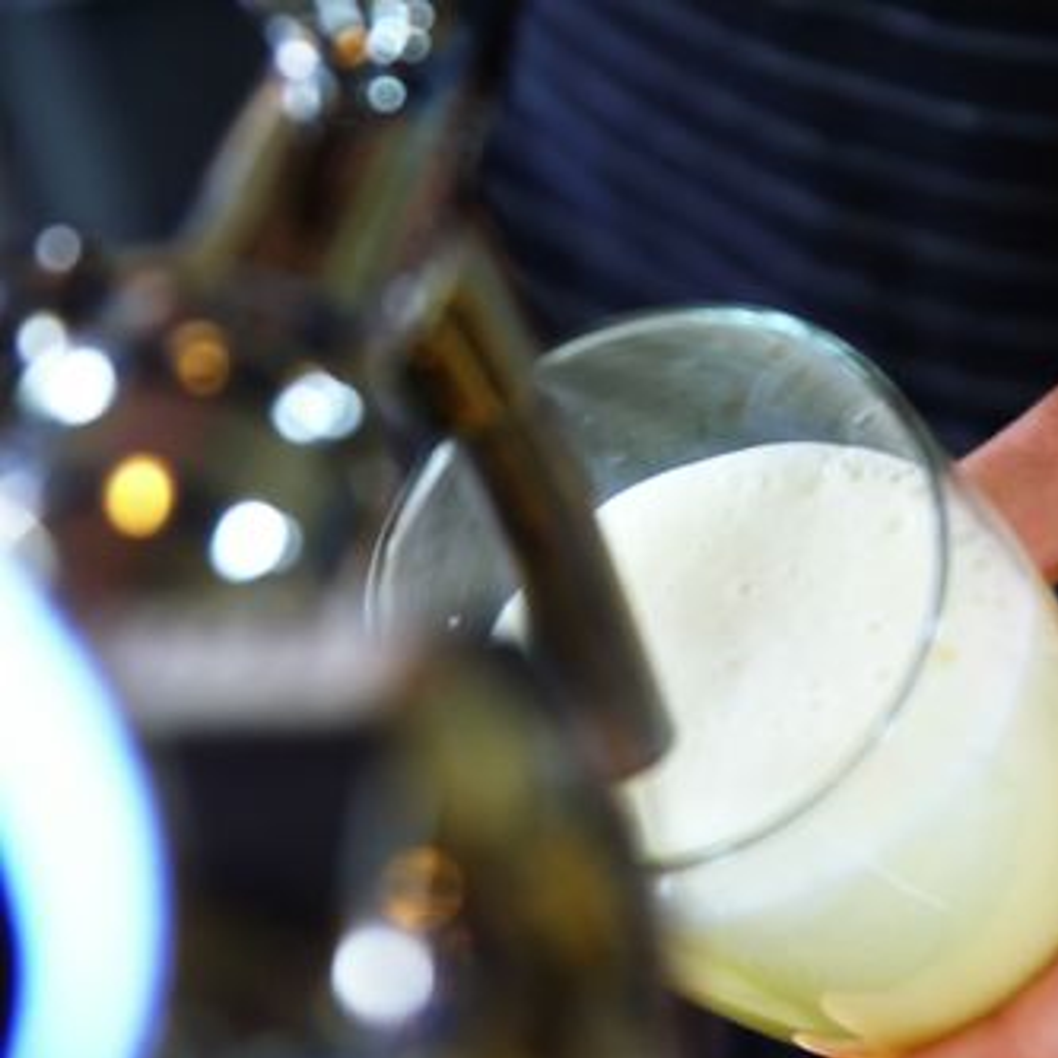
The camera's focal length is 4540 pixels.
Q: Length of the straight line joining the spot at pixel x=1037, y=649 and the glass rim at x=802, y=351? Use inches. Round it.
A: 2 in.
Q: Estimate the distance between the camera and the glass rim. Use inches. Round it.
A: 24 in.
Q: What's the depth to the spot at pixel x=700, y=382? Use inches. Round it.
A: 24 in.
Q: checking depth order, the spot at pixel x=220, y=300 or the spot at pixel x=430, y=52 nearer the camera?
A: The spot at pixel x=220, y=300.
